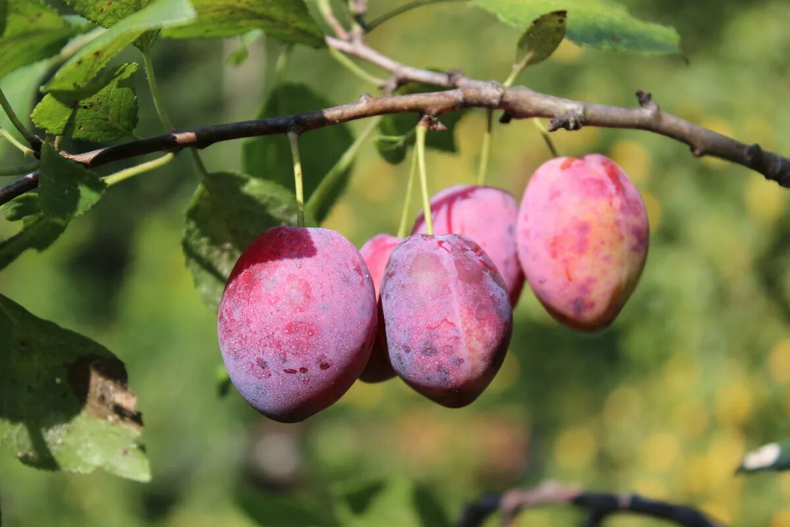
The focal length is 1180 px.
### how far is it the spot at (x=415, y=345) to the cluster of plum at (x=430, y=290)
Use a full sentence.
As the crow flies, the spot at (x=415, y=345) to the cluster of plum at (x=430, y=290) is 1.3 centimeters.

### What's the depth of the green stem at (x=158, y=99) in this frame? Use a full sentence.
Seen from the camera, the green stem at (x=158, y=99) lies at a depth of 28.7 centimeters.

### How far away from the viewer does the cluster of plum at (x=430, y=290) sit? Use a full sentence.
Looking through the camera, the cluster of plum at (x=430, y=290) is about 26.7 centimeters away.

